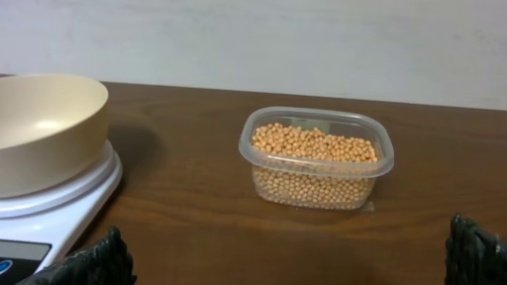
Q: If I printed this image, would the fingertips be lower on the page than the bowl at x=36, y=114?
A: Yes.
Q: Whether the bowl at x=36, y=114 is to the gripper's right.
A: no
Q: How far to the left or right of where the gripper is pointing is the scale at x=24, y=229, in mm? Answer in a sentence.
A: The left/right gap between the gripper fingers and the scale at x=24, y=229 measures 227 millimeters left.
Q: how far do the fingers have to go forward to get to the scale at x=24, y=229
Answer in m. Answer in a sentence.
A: Looking down the gripper's axis, the fingertips are behind the scale at x=24, y=229 by 0.15 meters.
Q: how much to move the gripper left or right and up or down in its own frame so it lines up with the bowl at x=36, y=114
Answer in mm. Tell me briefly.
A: It's 286 millimeters left and 52 millimeters down.
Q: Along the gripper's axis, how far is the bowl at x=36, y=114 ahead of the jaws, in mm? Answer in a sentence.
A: For the fingertips to be even with the bowl at x=36, y=114, the arm must advance 276 millimeters.
